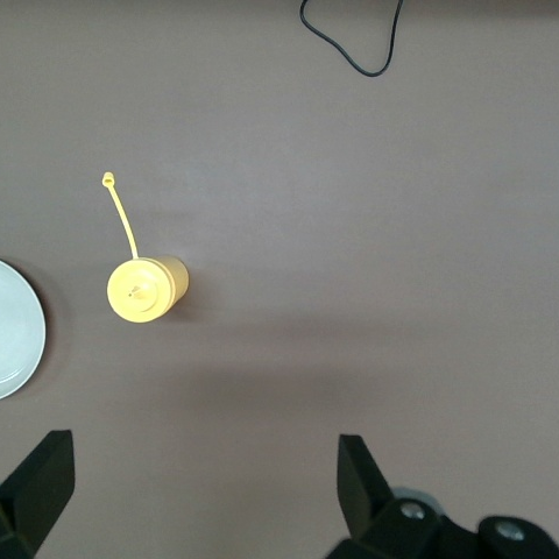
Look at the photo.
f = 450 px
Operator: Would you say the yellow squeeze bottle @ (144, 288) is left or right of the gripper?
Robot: left
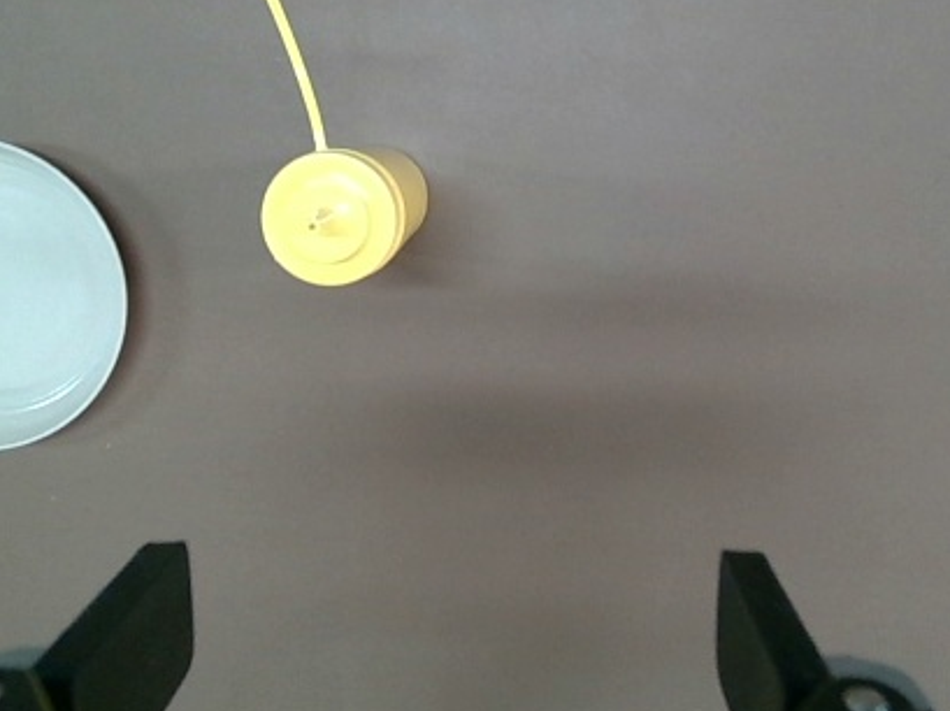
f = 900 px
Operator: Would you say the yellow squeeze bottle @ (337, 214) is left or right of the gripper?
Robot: left
